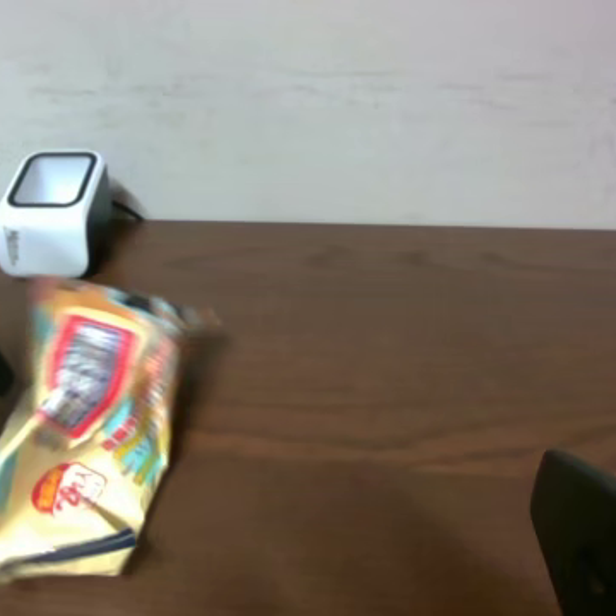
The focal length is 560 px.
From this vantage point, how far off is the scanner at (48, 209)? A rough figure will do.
~19 inches
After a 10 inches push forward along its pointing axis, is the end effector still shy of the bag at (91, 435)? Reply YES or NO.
NO
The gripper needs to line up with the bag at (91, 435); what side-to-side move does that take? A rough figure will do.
3 inches left
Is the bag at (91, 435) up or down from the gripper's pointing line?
down
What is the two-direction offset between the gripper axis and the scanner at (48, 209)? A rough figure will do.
7 inches left, 2 inches down
